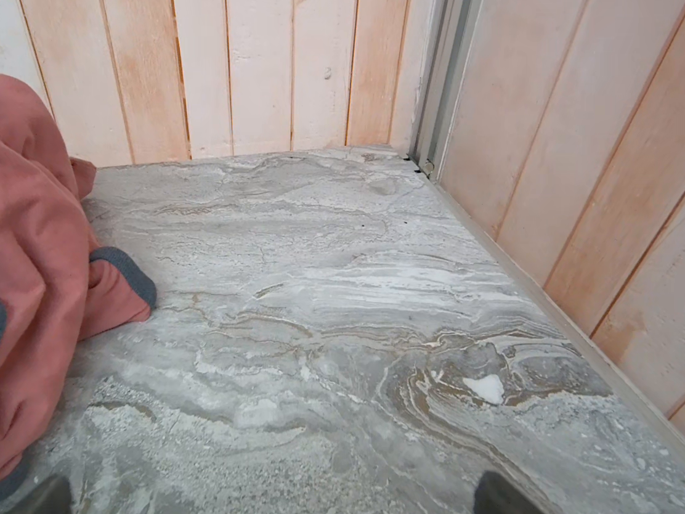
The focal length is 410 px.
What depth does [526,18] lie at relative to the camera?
39.5 cm

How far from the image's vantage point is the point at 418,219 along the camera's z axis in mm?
384

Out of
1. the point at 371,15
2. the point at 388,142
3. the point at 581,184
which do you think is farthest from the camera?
the point at 388,142

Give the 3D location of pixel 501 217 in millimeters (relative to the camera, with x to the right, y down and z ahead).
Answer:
(155, -37, 451)

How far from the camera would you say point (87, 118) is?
40.4cm

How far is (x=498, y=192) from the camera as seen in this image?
0.452 meters

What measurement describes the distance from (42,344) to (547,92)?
410 millimetres

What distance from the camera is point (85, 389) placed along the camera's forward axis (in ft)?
0.695

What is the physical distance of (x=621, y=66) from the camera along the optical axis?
32.5 centimetres

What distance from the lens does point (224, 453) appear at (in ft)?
0.647

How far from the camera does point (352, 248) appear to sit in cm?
34.2

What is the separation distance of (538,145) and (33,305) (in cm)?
40.3

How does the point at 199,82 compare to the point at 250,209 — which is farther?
the point at 199,82

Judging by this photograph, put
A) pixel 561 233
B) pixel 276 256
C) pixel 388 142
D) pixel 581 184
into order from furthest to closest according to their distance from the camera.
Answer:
pixel 388 142 > pixel 561 233 > pixel 581 184 > pixel 276 256

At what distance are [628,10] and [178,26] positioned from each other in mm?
365

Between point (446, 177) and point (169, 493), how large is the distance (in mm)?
445

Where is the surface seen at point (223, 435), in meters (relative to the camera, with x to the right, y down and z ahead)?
(-0.062, 0.086, 0.204)

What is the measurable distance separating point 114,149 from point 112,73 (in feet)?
0.252

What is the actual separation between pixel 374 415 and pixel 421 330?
0.070 metres

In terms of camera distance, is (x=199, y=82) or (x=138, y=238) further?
(x=199, y=82)

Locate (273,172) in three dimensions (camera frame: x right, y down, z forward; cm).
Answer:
(-7.6, -8.4, 43.1)

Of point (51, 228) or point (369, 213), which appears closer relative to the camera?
point (51, 228)

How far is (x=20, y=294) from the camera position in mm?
176
